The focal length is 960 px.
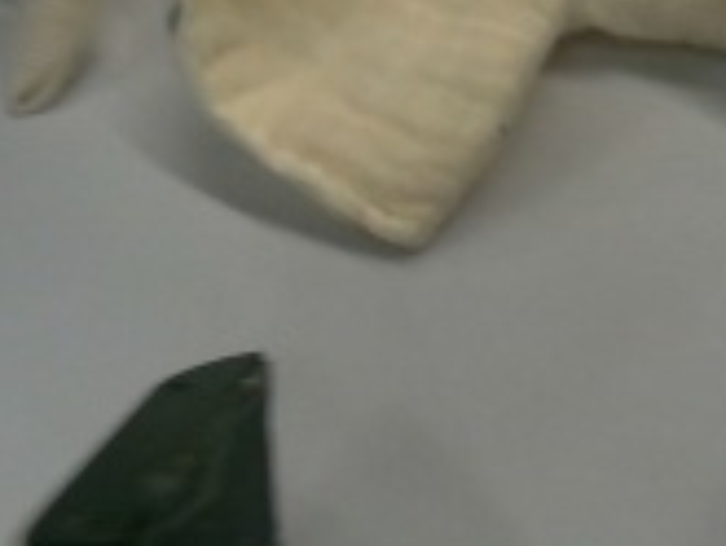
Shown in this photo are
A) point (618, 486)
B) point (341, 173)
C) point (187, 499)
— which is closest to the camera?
point (187, 499)

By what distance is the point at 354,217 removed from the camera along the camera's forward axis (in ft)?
0.432

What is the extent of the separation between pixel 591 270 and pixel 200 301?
0.052 m

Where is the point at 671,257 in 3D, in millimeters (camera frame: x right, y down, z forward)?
(42, -2, 126)

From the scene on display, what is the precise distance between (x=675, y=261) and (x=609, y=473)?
3.3cm

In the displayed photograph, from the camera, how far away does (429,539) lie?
10.7 centimetres

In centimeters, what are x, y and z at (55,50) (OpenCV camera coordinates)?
(-4.7, -3.4, 15.9)

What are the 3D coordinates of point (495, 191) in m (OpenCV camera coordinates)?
(0.019, -0.011, 0.135)

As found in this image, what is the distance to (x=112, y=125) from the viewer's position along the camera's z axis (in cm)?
15.0

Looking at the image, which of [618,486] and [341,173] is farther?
[341,173]

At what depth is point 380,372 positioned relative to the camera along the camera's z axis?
121 mm

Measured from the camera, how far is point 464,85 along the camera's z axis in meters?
0.135

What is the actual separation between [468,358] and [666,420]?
2.6 cm

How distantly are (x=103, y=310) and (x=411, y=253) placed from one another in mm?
41

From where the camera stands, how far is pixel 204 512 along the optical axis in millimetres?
73

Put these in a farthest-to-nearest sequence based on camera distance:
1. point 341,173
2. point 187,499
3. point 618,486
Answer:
point 341,173, point 618,486, point 187,499

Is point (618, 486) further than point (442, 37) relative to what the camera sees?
No

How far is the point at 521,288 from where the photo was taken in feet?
0.412

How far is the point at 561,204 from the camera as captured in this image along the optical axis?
0.436 feet

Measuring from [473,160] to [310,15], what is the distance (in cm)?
3.2

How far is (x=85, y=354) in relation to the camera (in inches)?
5.00

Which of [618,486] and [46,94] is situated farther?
[46,94]
